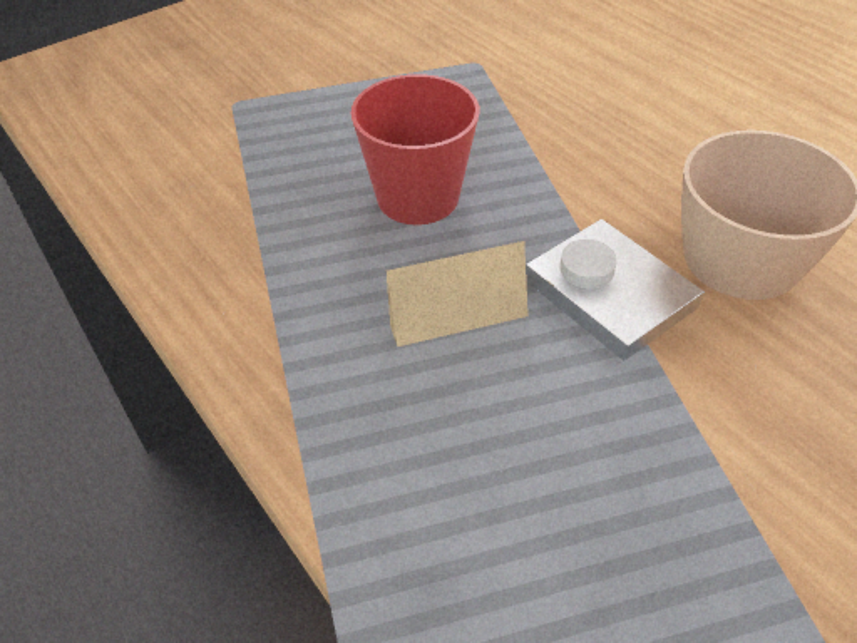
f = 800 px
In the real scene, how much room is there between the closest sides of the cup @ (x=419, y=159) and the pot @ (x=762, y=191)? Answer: 0.141 metres.
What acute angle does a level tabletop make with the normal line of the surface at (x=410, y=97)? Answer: 10 deg.
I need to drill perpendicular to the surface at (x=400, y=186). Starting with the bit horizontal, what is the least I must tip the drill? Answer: 10 deg.
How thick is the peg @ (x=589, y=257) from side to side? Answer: 0.037 metres.
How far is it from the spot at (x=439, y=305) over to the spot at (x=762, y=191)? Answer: 0.254 metres.
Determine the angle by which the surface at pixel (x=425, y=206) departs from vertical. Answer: 10 deg.
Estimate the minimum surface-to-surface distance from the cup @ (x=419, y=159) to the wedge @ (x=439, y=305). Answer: 0.080 metres.
